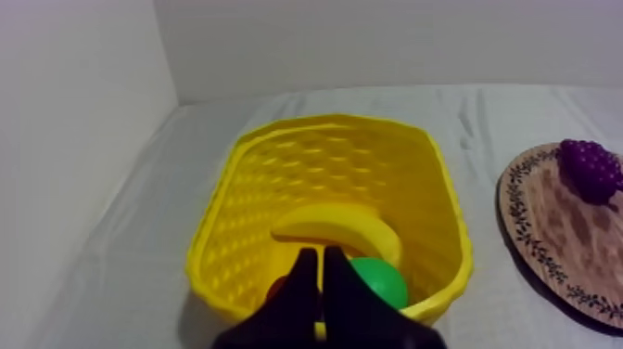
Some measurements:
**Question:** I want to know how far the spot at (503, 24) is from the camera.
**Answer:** 54.6 centimetres.

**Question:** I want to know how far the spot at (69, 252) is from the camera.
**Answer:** 38.2 centimetres.

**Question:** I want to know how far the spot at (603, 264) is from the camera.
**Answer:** 26.3 centimetres.

